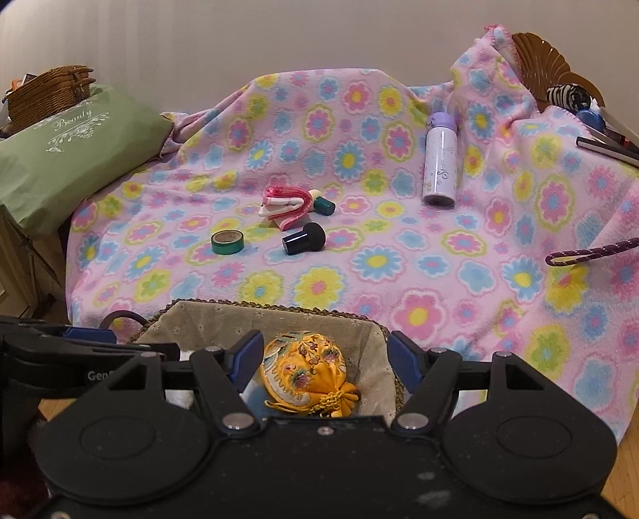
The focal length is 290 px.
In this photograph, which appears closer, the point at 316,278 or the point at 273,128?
the point at 316,278

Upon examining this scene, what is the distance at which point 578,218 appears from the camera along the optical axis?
23.5 cm

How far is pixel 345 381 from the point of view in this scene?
27.2 cm

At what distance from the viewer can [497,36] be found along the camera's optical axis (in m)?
0.41

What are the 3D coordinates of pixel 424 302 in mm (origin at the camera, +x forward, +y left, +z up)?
(306, -103, -41)

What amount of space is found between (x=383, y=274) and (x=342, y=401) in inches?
6.19

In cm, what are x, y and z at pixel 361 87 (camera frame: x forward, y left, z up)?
(52.4, -6.7, 35.5)

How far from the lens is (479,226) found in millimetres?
435

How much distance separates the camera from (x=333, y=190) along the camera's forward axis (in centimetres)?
57.0

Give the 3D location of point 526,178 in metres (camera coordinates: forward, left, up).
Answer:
(0.343, -0.282, 0.121)

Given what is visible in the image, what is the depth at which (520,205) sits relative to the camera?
1.169 feet

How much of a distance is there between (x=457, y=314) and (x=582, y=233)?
168 mm

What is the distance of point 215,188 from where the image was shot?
0.58 metres

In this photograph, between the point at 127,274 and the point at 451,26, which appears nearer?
the point at 127,274

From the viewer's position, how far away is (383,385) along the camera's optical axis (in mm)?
215

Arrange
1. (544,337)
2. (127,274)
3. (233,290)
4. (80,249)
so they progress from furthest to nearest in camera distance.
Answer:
(80,249), (127,274), (233,290), (544,337)

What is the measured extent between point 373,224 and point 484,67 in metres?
0.39

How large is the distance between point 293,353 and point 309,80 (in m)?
0.54

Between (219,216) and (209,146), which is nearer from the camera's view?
(219,216)

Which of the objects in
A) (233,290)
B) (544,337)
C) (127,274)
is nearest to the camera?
(544,337)

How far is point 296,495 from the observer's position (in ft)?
0.12

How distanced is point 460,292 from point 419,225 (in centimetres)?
17.4

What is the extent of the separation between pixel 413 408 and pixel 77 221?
1.998ft
